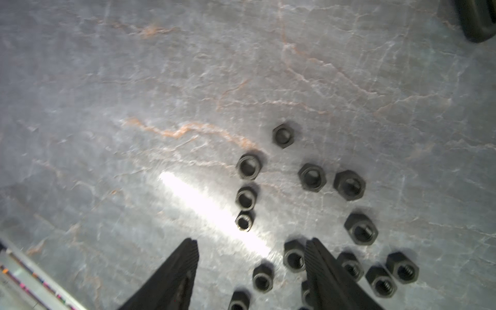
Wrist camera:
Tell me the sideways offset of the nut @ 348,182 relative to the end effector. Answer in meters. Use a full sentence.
The left-right offset of the nut @ 348,182 with respect to the end effector is 0.094 m right.
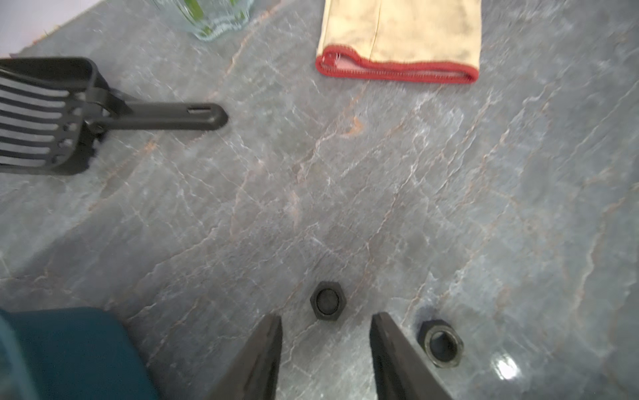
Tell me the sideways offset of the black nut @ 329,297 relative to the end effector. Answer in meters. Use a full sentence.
The left-right offset of the black nut @ 329,297 with respect to the end effector is 0.005 m right.
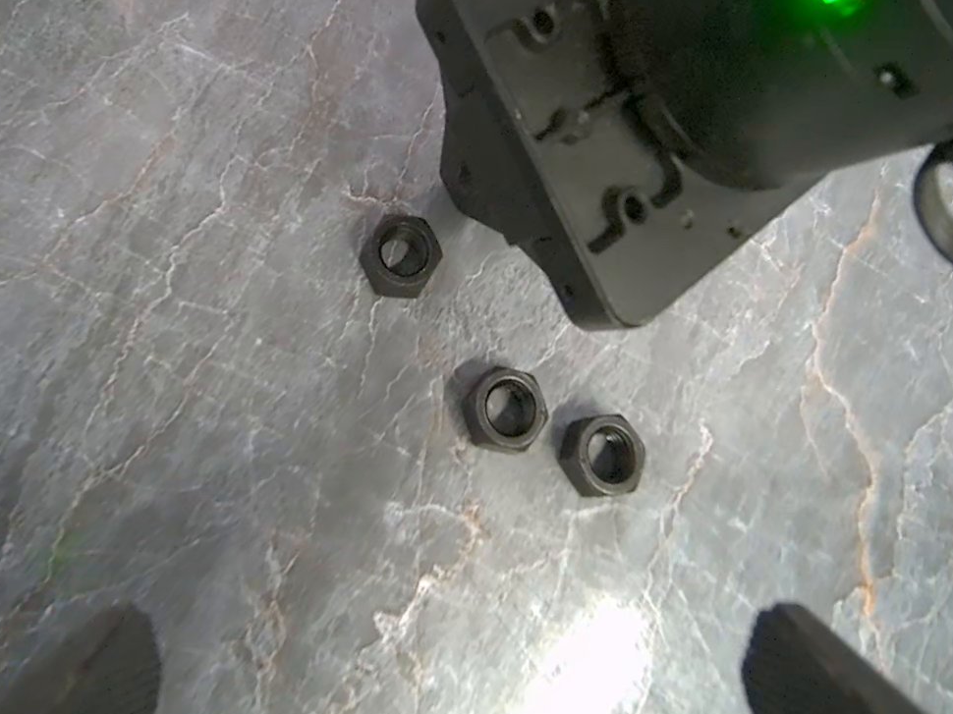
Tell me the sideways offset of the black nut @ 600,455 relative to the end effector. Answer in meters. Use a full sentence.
The left-right offset of the black nut @ 600,455 with respect to the end effector is 0.047 m right.
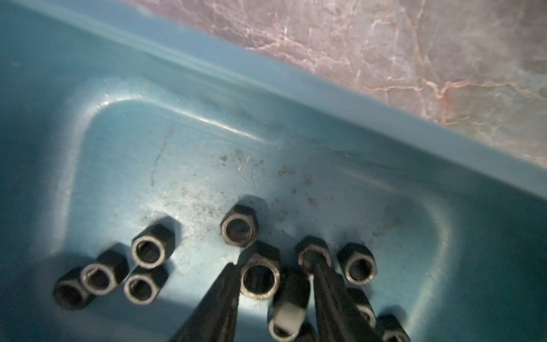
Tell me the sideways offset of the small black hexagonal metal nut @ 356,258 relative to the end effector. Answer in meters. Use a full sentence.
The left-right offset of the small black hexagonal metal nut @ 356,258 with respect to the end effector is 0.043 m right.
